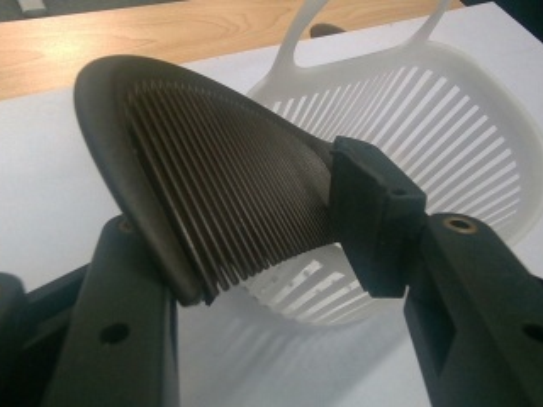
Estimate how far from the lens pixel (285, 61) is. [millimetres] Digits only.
130

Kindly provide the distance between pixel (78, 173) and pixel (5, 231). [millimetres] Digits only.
46

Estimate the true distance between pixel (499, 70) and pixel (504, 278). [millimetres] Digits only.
399

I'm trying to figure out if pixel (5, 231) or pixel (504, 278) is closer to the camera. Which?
pixel (504, 278)

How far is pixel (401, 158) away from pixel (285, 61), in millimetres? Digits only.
122

